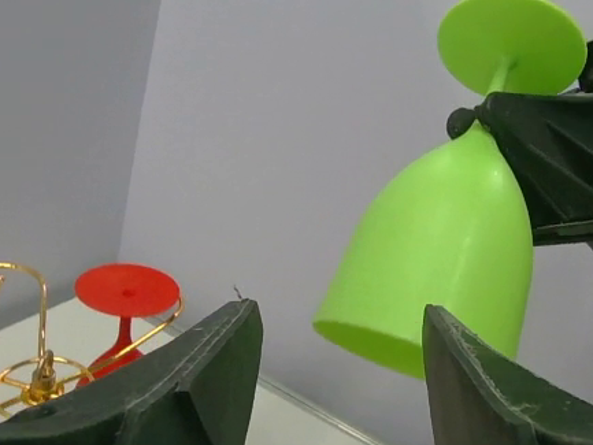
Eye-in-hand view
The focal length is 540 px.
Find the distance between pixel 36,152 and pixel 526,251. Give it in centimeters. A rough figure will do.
78
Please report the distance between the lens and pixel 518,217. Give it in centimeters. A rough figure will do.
21
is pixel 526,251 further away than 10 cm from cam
yes
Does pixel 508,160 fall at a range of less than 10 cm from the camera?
no
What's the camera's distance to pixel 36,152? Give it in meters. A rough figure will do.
0.82
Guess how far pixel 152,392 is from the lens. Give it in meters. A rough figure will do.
0.08
